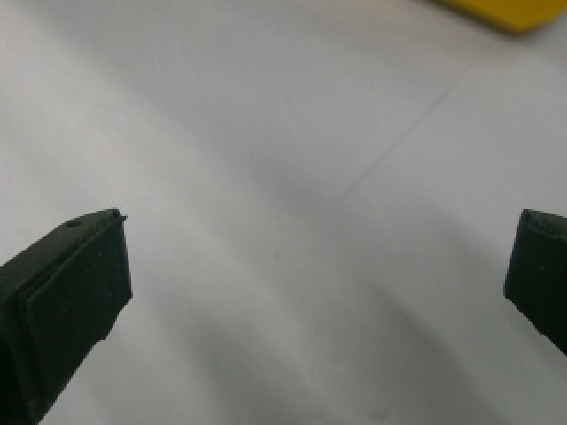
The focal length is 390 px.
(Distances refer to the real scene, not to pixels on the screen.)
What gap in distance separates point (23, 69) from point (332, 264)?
0.169 m

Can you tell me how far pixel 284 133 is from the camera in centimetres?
15.7

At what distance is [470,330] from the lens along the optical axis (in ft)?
0.382

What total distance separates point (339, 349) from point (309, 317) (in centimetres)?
1.3

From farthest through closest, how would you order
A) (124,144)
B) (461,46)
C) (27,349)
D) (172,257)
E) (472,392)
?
(461,46), (124,144), (172,257), (472,392), (27,349)

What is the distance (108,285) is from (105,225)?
1.3 centimetres

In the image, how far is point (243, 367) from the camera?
0.113 m

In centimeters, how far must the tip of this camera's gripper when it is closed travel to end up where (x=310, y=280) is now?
2.1

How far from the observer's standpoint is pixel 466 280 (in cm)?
12.4

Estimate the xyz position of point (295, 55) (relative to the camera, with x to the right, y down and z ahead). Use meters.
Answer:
(0.005, -0.073, 0.180)

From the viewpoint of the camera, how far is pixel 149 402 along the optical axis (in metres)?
0.109

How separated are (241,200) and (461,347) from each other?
0.282 ft

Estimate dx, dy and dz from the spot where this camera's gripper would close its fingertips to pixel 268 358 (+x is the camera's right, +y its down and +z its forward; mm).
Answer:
(-14, 37, 2)

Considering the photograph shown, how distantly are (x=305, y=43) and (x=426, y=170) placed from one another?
0.286 ft

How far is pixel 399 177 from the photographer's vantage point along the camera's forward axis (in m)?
0.145

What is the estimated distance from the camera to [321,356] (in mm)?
114

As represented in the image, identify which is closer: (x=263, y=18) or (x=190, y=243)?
(x=190, y=243)

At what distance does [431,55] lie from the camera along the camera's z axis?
0.178m

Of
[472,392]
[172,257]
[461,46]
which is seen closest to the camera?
[472,392]

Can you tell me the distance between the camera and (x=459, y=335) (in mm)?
116

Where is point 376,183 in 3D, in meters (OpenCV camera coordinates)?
(0.035, -0.011, 0.144)

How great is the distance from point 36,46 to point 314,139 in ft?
0.480

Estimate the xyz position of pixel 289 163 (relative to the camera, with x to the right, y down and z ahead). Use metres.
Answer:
(0.002, -0.019, 0.149)

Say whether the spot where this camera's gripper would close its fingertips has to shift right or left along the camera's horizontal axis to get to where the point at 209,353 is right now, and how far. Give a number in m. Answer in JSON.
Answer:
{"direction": "left", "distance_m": 0.031}

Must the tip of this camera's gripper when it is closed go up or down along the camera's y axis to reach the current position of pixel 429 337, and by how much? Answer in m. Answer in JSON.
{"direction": "down", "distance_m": 0.031}

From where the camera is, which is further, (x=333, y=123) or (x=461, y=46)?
(x=461, y=46)
